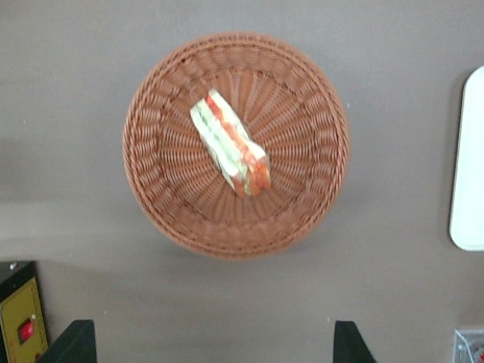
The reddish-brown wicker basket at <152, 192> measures 29.2 centimeters across.
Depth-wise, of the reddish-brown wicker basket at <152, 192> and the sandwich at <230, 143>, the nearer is the sandwich.
